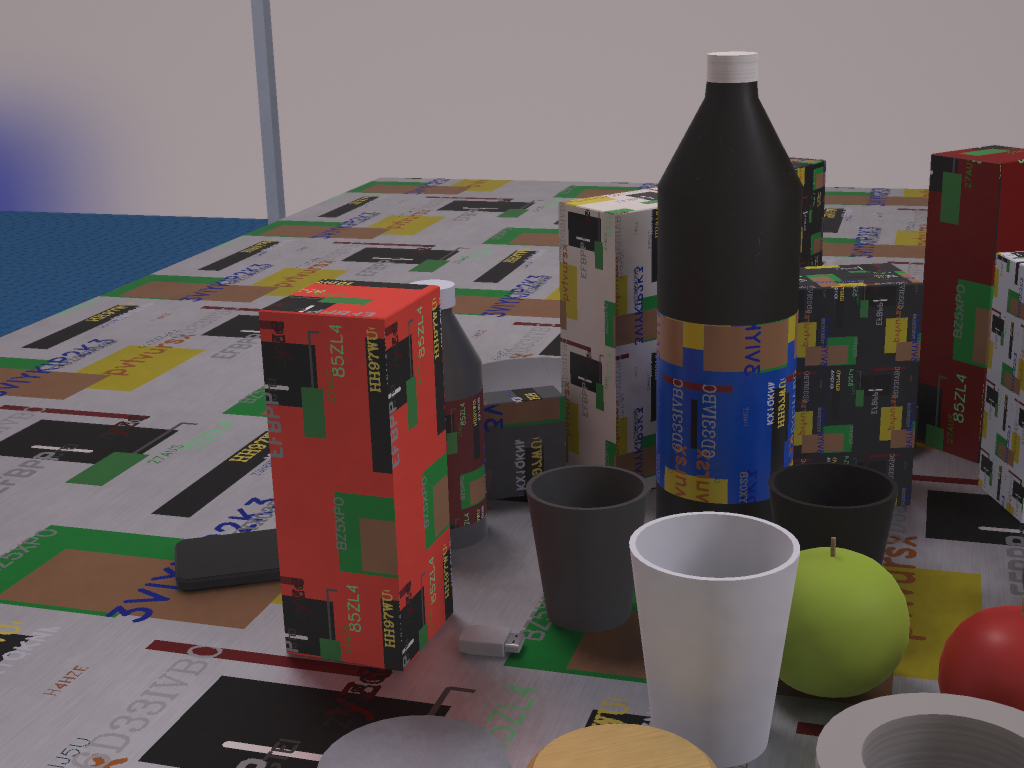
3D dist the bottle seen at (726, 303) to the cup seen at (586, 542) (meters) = 0.172
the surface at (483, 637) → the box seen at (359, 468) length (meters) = 0.124
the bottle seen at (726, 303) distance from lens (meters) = 0.834
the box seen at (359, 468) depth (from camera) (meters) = 0.731
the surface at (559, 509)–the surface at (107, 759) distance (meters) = 0.266
